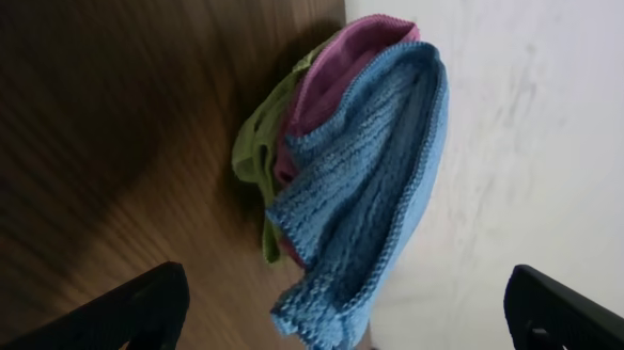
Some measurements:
Side offset from my fingertips to the cloth at (346, 211)?
=> Measured left/right from the fingertips, the cloth at (346, 211) sits 2 millimetres right.
distance from camera to the cloth at (346, 211)?
=> The cloth at (346, 211) has a depth from the camera of 142 millimetres.
